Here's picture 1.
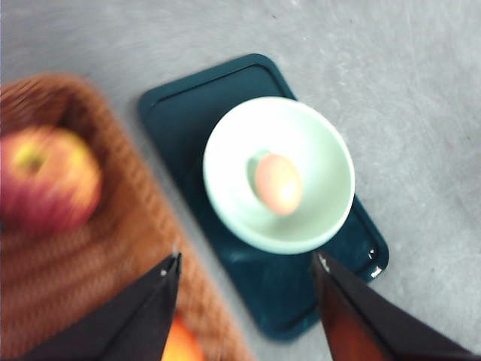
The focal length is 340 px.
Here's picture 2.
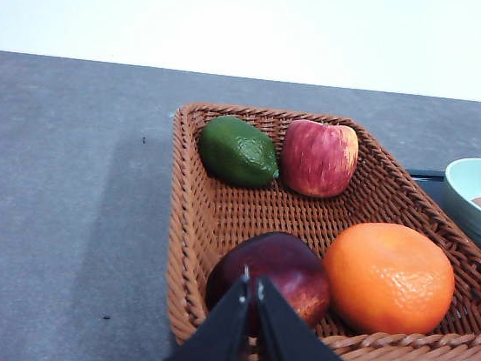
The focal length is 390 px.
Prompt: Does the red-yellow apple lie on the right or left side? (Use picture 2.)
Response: Right.

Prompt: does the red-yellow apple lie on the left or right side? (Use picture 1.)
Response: Left.

